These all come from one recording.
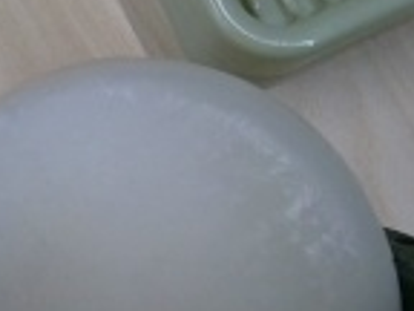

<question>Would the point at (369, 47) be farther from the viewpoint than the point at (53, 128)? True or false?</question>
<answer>true</answer>
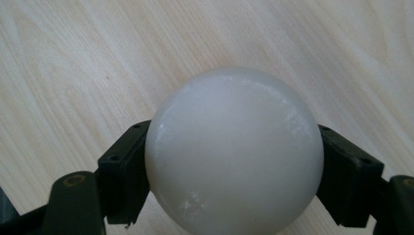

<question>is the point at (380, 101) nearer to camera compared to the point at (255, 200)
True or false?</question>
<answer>false</answer>
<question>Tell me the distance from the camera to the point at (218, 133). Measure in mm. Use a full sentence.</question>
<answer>The scene depth at the point at (218, 133) is 71 mm.</answer>
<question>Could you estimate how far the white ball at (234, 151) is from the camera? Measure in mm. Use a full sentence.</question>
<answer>The estimated depth of the white ball at (234, 151) from the camera is 71 mm.</answer>
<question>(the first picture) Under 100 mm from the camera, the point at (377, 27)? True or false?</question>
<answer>false</answer>
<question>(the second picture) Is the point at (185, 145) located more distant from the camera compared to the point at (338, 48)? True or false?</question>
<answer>false</answer>
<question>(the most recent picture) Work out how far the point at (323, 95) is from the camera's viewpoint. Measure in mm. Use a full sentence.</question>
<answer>Measured from the camera, the point at (323, 95) is 125 mm away.</answer>
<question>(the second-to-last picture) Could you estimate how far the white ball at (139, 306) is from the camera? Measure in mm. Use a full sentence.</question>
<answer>The scene depth at the white ball at (139, 306) is 71 mm.</answer>
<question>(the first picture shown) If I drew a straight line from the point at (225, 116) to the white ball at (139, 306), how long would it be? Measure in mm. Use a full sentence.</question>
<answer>In the real scene, the point at (225, 116) and the white ball at (139, 306) are separated by 24 mm, point to point.</answer>
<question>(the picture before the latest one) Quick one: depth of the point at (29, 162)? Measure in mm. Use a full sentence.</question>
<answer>The distance from the camera to the point at (29, 162) comes out to 70 mm.</answer>
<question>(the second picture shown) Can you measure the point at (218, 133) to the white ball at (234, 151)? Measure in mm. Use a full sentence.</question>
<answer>The white ball at (234, 151) lies at a distance from the point at (218, 133) of about 8 mm.</answer>
